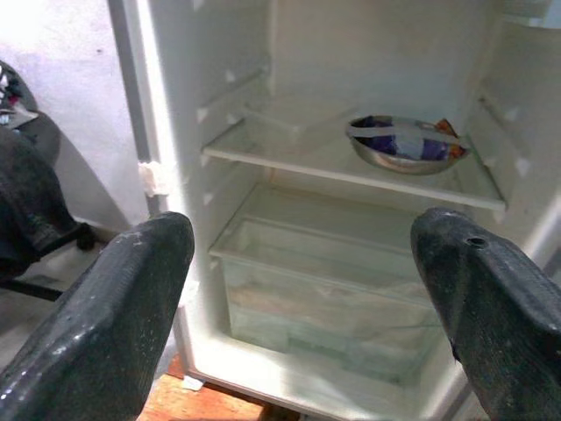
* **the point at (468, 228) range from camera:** 0.082 m
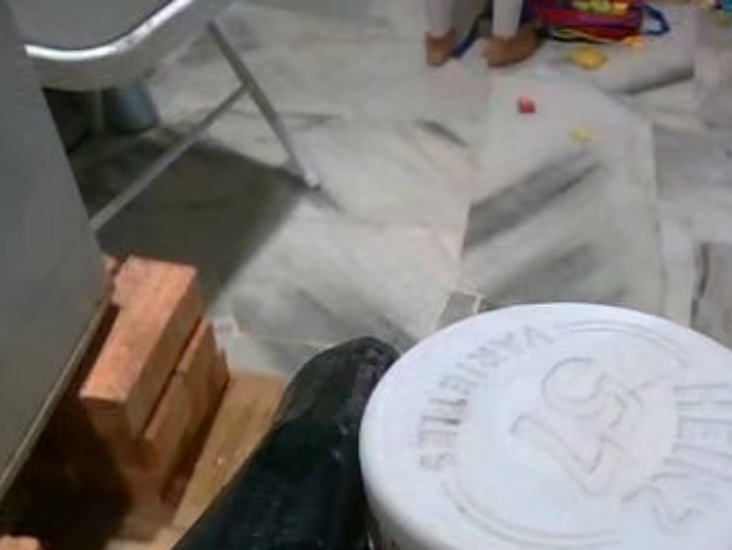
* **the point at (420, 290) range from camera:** 1.216 m
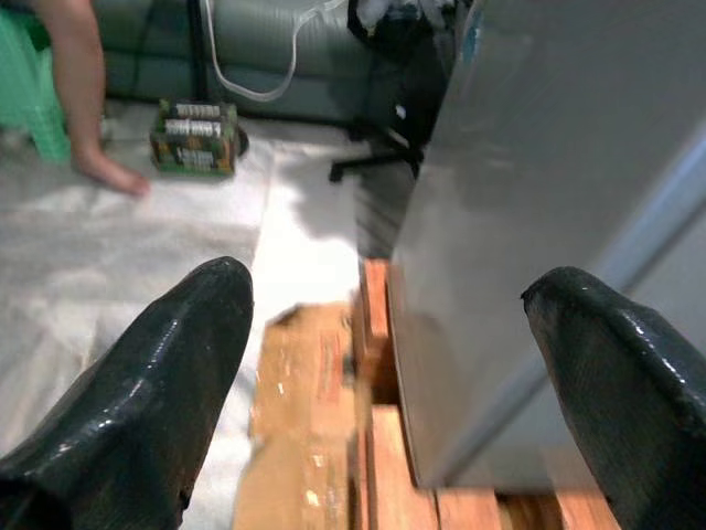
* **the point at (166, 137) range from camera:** 1.263 m
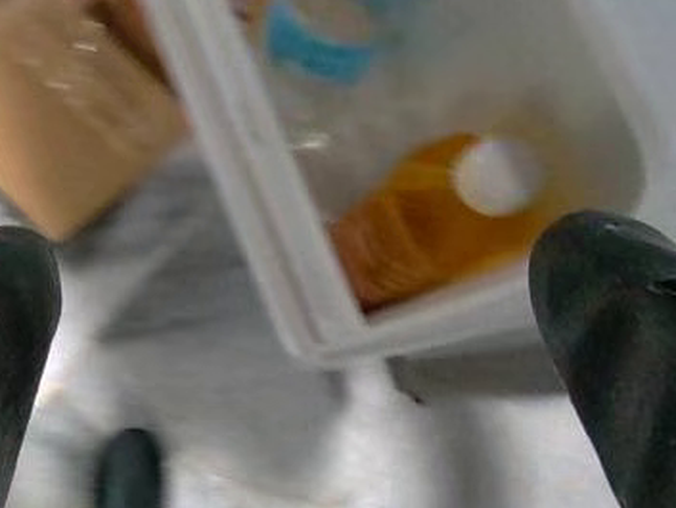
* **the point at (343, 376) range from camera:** 0.718 m
